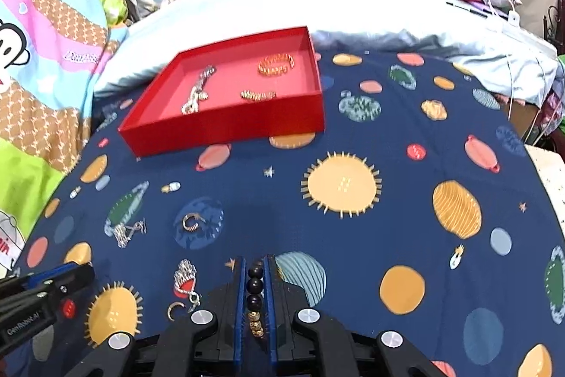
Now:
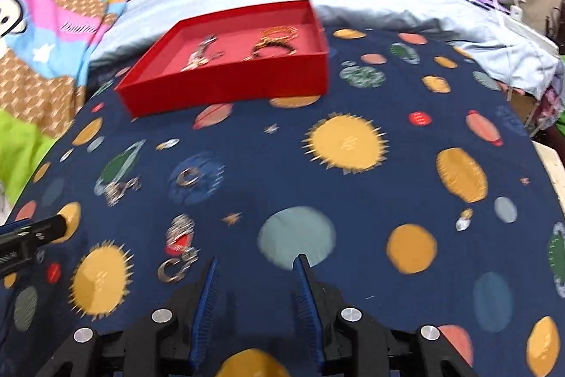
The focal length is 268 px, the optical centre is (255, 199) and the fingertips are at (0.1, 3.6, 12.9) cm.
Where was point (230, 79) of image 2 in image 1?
[228, 120]
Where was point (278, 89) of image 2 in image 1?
[276, 127]
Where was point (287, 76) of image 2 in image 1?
[284, 114]
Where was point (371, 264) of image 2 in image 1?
[363, 306]
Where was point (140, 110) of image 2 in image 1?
[143, 150]
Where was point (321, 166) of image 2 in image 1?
[318, 210]
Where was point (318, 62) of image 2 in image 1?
[313, 99]
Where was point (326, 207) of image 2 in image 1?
[322, 253]
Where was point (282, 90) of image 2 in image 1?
[279, 128]
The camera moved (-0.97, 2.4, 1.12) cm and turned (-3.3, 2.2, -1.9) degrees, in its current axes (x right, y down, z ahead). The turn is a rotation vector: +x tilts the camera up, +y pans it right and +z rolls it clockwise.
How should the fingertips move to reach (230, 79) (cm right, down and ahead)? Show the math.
In image 1: (228, 120)
Lens distortion: too large to triangulate
Depth ≈ 25.1 cm
Right of the camera ≈ -2.6 cm
Down from the camera ≈ -12.1 cm
Offset = (right, down, depth) − fingertips = (-2.6, -12.1, 25.1) − (0.1, 3.6, 12.9) = (-2.7, -15.7, 12.2) cm
Between the fingers? no
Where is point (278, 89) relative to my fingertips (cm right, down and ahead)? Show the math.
In image 1: (276, 127)
Lens distortion: too large to triangulate
Depth ≈ 25.7 cm
Right of the camera ≈ 2.3 cm
Down from the camera ≈ -11.2 cm
Offset = (right, down, depth) − fingertips = (2.3, -11.2, 25.7) − (0.1, 3.6, 12.9) = (2.2, -14.8, 12.8) cm
Between the fingers? no
